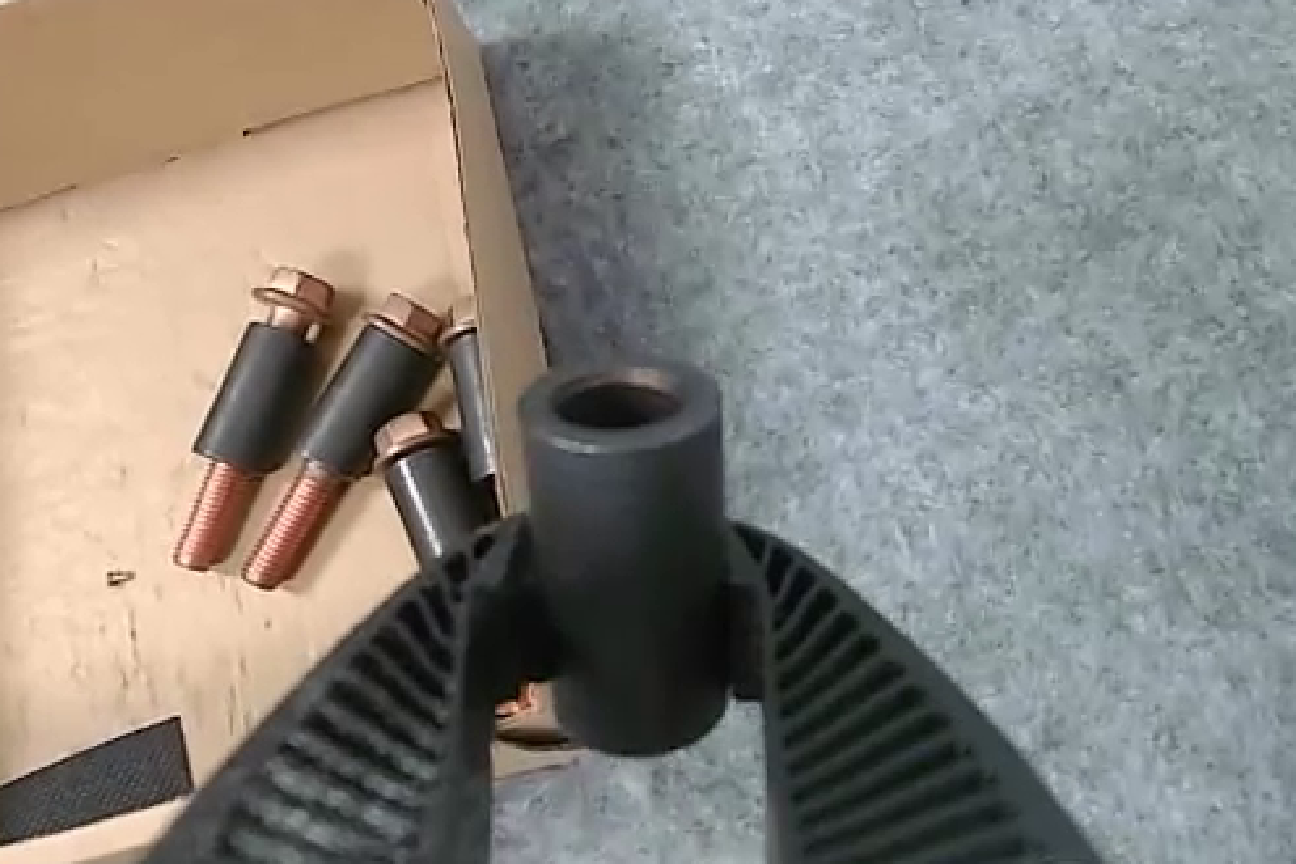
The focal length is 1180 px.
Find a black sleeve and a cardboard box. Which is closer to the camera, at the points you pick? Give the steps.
Black sleeve: pixel (627, 543), depth ≈ 11.6 cm
Cardboard box: pixel (205, 19), depth ≈ 28.9 cm
Comparison: 11.6 < 28.9
Closer: black sleeve
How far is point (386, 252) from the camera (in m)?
0.31
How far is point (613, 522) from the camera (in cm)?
11.5
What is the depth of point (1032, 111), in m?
0.28
